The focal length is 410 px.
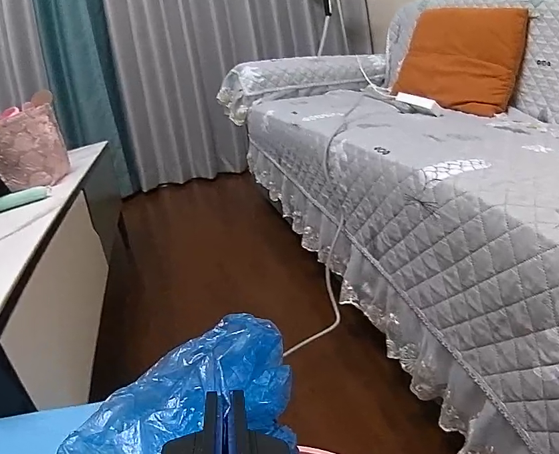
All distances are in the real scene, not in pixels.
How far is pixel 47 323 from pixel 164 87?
5.783ft

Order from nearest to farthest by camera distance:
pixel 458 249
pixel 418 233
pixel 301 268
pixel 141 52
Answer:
pixel 458 249 < pixel 418 233 < pixel 301 268 < pixel 141 52

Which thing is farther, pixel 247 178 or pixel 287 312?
pixel 247 178

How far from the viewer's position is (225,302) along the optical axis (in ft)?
3.435

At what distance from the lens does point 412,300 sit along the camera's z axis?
24.01 inches

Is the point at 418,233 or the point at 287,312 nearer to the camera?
the point at 418,233

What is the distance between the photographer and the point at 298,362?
80.5cm

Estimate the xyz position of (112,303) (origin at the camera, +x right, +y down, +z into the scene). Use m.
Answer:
(-0.482, 0.213, 1.100)

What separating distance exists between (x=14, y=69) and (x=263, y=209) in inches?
56.87

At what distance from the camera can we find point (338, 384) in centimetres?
73.8

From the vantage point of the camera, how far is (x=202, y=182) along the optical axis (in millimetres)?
2138

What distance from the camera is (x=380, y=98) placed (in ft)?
4.404

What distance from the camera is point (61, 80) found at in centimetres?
174.0

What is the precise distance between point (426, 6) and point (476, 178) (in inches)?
48.45

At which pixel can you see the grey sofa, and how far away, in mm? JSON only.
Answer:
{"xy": [557, 282], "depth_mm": 327}

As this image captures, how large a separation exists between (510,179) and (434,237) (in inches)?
5.29

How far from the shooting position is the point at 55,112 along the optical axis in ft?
5.781

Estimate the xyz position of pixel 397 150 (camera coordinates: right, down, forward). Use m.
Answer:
(0.196, -0.131, 0.658)

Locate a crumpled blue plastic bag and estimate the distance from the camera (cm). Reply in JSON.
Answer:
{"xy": [183, 422], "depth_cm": 11.3}
